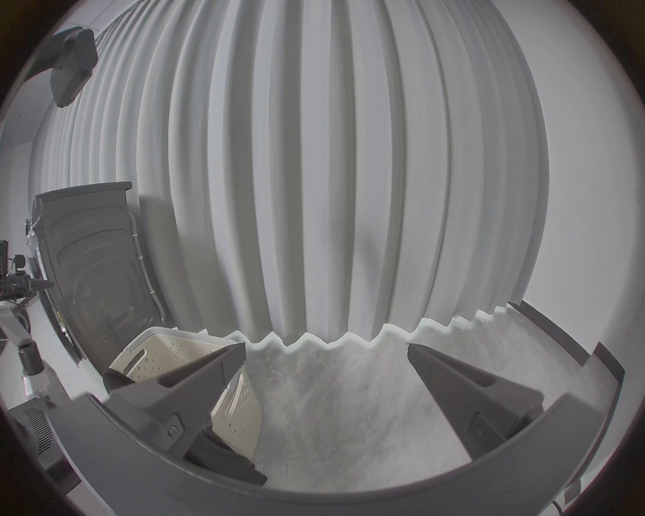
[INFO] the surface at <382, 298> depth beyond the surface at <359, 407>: 23.4cm
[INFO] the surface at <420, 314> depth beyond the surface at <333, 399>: 25.7cm
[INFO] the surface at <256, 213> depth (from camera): 67.2cm
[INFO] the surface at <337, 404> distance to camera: 53.8cm
